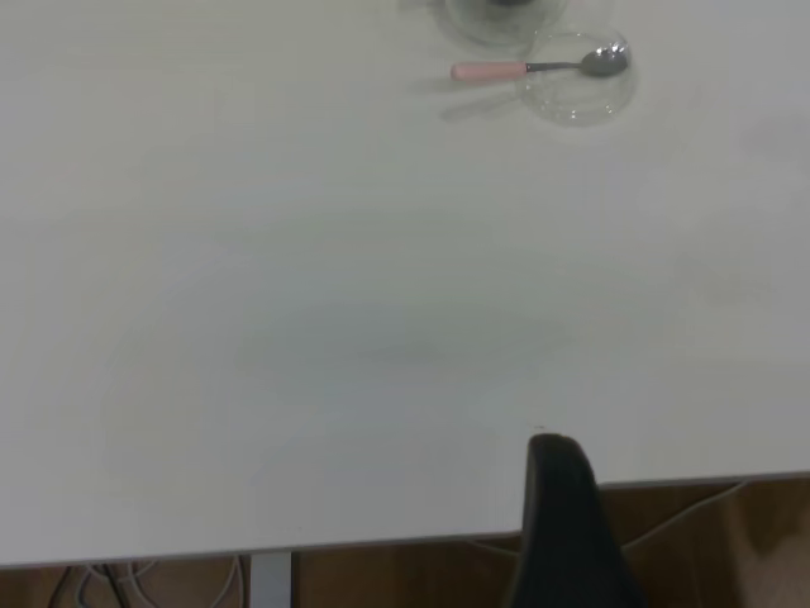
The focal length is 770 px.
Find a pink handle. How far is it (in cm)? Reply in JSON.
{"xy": [494, 70], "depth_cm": 57.7}
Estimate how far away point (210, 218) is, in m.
0.530
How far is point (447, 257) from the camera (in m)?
0.519
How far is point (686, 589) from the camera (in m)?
1.207
